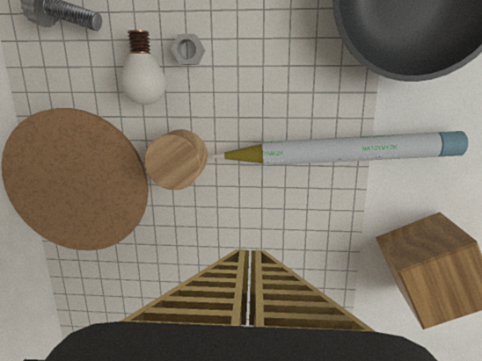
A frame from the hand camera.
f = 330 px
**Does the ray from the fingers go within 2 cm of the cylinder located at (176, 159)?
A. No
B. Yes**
A. No

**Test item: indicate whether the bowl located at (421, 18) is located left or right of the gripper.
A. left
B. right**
B. right

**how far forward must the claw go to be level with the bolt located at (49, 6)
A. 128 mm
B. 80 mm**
B. 80 mm

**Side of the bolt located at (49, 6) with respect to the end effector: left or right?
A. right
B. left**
B. left

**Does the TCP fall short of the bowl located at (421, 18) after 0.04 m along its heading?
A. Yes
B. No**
A. Yes

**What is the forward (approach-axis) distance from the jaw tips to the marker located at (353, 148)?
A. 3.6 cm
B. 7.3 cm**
B. 7.3 cm

